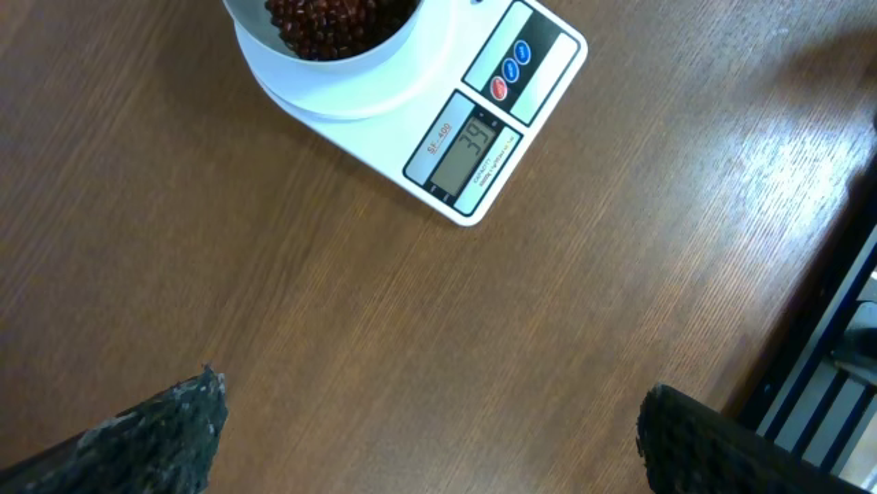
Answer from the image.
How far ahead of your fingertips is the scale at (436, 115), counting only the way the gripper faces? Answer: 232 millimetres
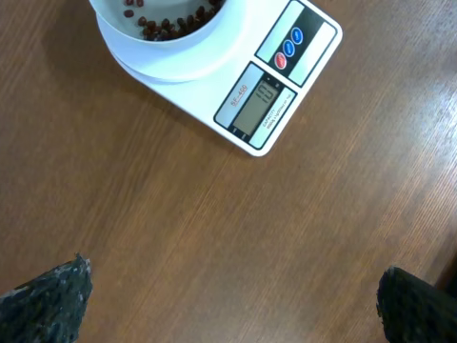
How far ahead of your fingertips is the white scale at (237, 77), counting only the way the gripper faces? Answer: 233 millimetres
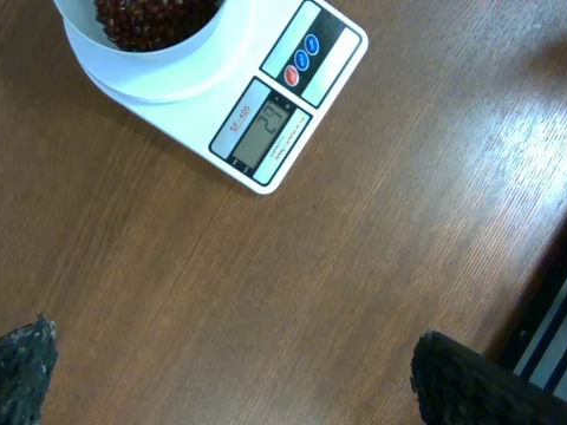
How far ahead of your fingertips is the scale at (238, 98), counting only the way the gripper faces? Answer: 232 millimetres
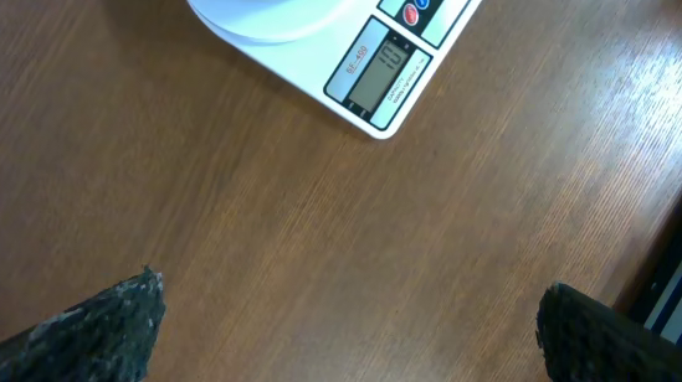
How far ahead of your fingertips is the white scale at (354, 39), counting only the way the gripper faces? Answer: 233 millimetres
